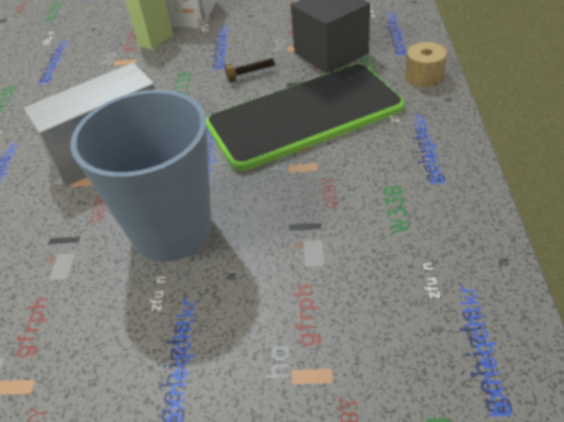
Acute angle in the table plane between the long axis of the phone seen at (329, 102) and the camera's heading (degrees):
70 degrees
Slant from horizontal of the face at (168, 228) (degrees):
82 degrees
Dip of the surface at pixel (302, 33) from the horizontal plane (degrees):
90 degrees
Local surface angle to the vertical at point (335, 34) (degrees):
0 degrees
